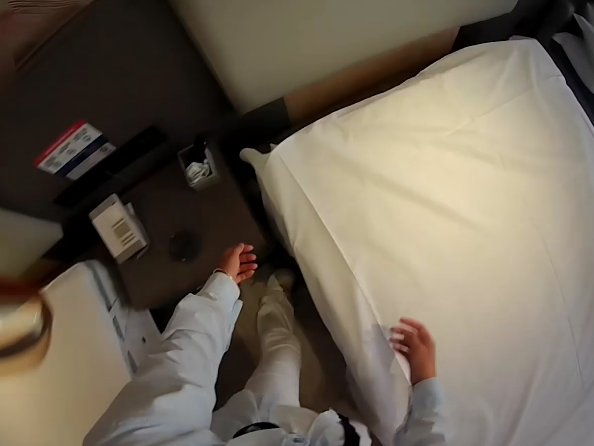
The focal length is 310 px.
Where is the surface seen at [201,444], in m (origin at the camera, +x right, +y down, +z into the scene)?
(-0.082, 0.206, 0.223)

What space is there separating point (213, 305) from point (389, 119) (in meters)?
0.660

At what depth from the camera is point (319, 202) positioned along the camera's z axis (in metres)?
0.765

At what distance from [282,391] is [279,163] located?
0.558 m

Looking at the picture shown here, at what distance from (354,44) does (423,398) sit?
0.841 m

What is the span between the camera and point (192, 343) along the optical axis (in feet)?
1.326

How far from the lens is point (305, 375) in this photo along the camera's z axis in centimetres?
128.6

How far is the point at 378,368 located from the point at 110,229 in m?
0.888

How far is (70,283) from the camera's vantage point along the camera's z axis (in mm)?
751

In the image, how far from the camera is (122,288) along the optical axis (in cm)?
93.5

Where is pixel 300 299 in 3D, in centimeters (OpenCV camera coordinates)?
(1.8, 33.4, 133.5)

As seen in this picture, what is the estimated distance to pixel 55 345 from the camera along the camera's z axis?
67.1cm

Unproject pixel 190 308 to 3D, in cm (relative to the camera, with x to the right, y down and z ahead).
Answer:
(-16.6, 13.6, 45.4)

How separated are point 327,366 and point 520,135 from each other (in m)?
1.128

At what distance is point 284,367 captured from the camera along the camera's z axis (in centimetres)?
73.4

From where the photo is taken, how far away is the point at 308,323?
4.351 ft

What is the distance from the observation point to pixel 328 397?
3.797 ft
